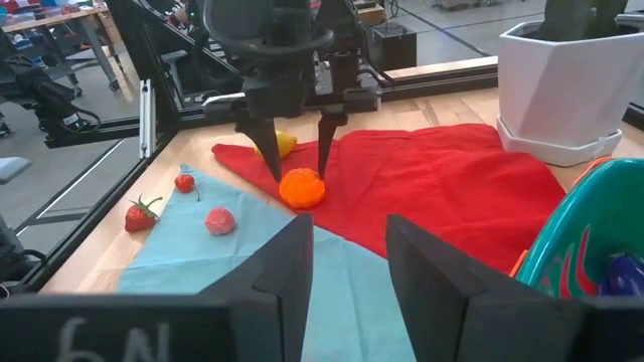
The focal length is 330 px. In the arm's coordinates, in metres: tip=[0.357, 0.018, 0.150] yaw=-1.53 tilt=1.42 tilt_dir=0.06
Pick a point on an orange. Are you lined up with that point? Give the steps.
Orange: at (302, 188)
Going straight down, the gripper lands: below the picture
Gap right in the picture ≈ -0.050 m
Gap up in the picture ≈ 0.233 m
Picture right, in the arm's axes = (cos(yaw), sin(yaw)) = (cos(-1.53), sin(-1.53)) = (0.041, -0.999)
Picture up, in the arm's axes = (-sin(yaw), cos(yaw)) = (0.999, 0.041)
Move = gap right · picture right + gap up · picture up = -0.050 · (0.041, -0.999) + 0.233 · (0.999, 0.041) = (0.231, 0.060) m
New position = tip + move = (0.357, 0.018) + (0.231, 0.060) = (0.588, 0.078) m
Length of the move = √(0.231² + 0.060²) = 0.239 m
Lined up (within 0.02 m)? 0.239 ≥ 0.02, so no
